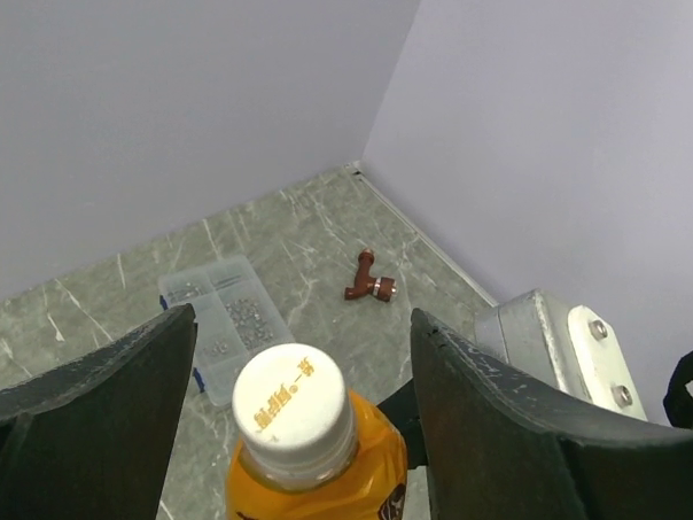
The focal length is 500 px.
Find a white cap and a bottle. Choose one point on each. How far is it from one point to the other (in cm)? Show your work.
White cap: pixel (292, 403), depth ≈ 12.5 cm
Bottle: pixel (318, 468), depth ≈ 13.1 cm
Offset in the image plane ≈ 2.0 cm
Depth offset = 13.1 − 12.5 = 0.6 cm
Total distance = √(offset in the image plane² + depth offset²) = √(2.0² + 0.6²) = 2.1 cm
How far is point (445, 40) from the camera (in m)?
0.796
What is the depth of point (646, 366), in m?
0.759
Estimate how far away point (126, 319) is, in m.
0.682
